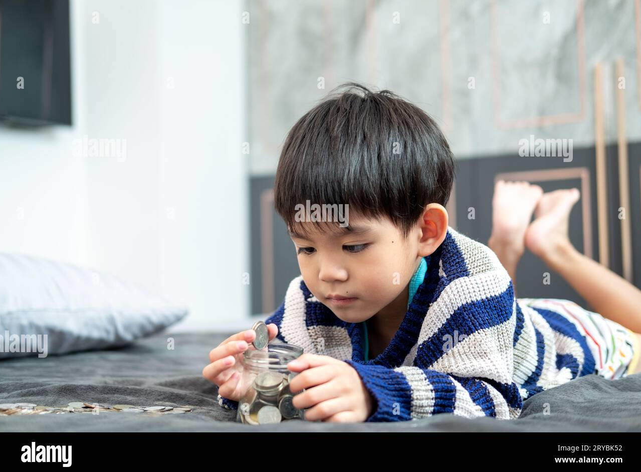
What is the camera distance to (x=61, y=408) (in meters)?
0.82

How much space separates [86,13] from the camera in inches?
103

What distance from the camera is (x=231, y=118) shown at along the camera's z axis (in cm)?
298

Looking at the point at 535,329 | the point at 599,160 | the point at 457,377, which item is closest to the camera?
the point at 457,377

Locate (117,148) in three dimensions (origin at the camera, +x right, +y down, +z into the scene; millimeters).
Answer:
(-833, -357, 2608)

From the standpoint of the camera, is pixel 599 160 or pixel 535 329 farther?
pixel 599 160

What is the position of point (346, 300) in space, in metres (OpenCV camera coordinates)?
(0.03, 0.09, 0.86)

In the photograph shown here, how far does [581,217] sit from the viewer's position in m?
2.43

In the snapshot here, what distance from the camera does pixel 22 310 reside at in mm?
1247

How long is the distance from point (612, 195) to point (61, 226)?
210cm

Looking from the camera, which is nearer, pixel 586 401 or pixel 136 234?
pixel 586 401

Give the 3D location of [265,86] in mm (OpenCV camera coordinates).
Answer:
(-259, -711, 3021)

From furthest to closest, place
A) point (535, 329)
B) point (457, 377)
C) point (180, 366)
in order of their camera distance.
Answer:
1. point (180, 366)
2. point (535, 329)
3. point (457, 377)

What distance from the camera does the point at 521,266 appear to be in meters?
2.52

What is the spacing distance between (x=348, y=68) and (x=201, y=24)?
678 mm

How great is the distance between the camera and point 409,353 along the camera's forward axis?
0.93 meters

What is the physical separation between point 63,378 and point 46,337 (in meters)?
0.21

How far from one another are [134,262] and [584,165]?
1835mm

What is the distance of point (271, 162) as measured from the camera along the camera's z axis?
9.91 feet

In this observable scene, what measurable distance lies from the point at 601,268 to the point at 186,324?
1.21 metres

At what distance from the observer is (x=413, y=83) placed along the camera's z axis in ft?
8.92

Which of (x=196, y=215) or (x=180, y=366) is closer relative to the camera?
(x=180, y=366)

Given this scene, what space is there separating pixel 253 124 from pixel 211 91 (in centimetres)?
27
